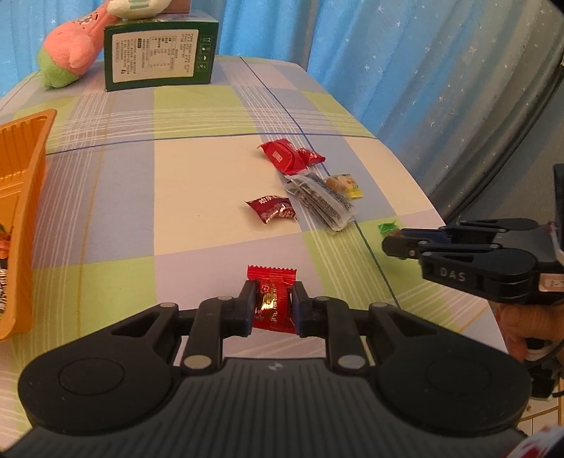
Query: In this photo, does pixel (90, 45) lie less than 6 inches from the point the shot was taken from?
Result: no
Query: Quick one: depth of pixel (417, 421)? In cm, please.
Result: 3.6 centimeters
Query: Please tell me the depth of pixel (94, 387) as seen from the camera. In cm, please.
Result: 4.2 centimeters
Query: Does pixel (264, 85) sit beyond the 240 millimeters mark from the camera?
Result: yes
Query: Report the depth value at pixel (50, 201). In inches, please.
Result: 8.2 inches
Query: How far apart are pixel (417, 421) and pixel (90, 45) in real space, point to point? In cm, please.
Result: 58.9 centimeters
